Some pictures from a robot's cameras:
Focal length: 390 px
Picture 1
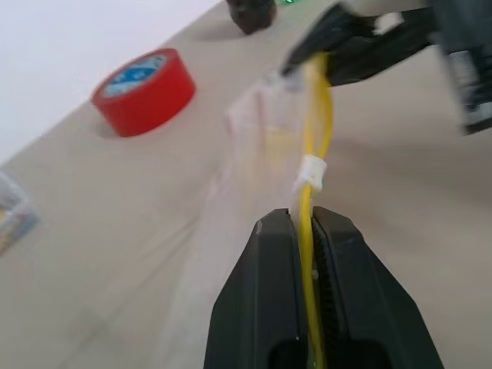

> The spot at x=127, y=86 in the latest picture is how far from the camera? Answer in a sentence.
It's roughly 43.1cm from the lens.
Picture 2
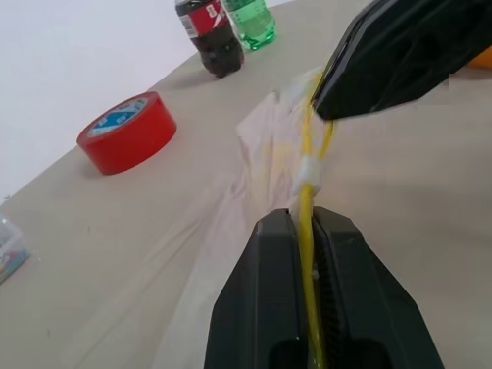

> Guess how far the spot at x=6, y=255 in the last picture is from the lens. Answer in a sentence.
Its depth is about 37.3cm.
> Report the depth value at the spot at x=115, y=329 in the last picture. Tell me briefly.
Depth: 24.0cm.
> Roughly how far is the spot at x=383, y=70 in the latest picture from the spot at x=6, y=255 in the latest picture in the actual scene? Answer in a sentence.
My estimate is 39.0cm.
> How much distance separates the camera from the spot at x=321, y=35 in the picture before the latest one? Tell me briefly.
Depth: 17.0cm.
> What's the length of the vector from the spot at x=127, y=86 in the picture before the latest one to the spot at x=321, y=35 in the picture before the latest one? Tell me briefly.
Roughly 31.1cm in a straight line.
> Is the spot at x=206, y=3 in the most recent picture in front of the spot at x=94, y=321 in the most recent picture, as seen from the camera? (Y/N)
N
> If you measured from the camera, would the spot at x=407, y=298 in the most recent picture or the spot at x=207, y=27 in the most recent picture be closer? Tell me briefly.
Closer: the spot at x=407, y=298 in the most recent picture
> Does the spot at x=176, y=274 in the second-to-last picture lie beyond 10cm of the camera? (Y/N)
Y
